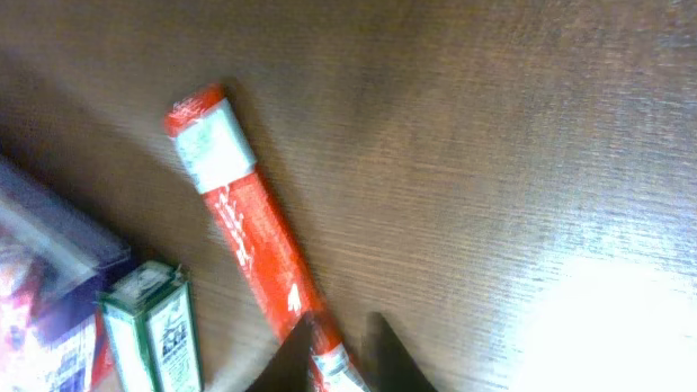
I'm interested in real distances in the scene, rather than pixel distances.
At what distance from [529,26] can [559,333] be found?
0.325ft

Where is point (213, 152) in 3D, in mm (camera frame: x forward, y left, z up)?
(137, 51, 16)

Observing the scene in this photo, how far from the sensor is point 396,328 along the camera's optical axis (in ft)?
0.489

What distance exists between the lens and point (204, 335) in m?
0.198

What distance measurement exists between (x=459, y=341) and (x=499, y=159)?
7.4cm

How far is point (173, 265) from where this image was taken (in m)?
0.183

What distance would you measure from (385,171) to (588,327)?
0.084 meters

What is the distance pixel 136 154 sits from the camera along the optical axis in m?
0.161

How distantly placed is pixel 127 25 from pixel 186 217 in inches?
3.20

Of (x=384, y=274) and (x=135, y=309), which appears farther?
(x=135, y=309)

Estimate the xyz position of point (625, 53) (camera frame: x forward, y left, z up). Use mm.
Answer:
(90, -68, 35)

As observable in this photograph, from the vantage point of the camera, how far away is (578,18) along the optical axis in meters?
0.090

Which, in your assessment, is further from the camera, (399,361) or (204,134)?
(204,134)

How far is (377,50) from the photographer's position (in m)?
0.109

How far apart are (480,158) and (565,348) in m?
0.075

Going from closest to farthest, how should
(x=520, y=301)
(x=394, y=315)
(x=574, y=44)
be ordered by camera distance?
(x=574, y=44) → (x=520, y=301) → (x=394, y=315)

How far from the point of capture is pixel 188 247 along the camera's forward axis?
0.570ft

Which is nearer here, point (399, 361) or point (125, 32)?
point (399, 361)

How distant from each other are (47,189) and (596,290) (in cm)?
25.6

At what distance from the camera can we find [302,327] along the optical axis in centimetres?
8.1

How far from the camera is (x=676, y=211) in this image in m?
0.099

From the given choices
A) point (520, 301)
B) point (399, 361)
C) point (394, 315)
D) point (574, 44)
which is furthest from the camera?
point (394, 315)

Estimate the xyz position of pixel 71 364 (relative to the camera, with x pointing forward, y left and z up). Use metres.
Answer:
(0.167, 0.130, -0.079)
